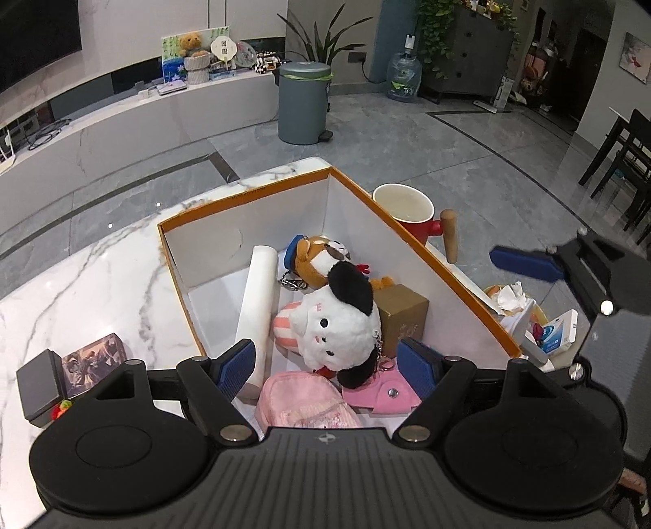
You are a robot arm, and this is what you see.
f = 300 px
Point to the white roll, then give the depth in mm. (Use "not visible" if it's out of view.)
column 258, row 301, 268 millimeters

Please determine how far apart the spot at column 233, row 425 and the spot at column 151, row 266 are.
350 millimeters

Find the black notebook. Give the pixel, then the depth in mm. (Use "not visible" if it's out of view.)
not visible

